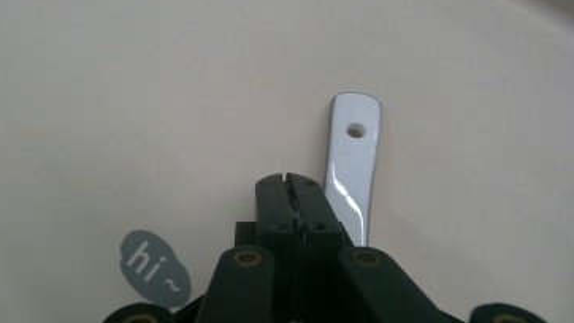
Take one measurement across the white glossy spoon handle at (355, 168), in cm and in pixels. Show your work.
Actual span ≈ 1.7 cm
Edge pixels: (328, 166), (375, 170)
Span in the image = √((375 − 328)² + (170 − 166)²) = 47 px
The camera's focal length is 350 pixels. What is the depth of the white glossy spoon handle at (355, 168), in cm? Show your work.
Distance from the camera = focal length × actual span ÷ span in the image = 350 × 1.7 ÷ 47 = 12.7 cm
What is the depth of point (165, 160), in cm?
13.3
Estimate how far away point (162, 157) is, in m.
0.134
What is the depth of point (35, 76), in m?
0.152
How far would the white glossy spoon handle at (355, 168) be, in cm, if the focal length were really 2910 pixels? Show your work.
Distance from the camera = focal length × actual span ÷ span in the image = 2910 × 1.7 ÷ 47 = 105.3 cm
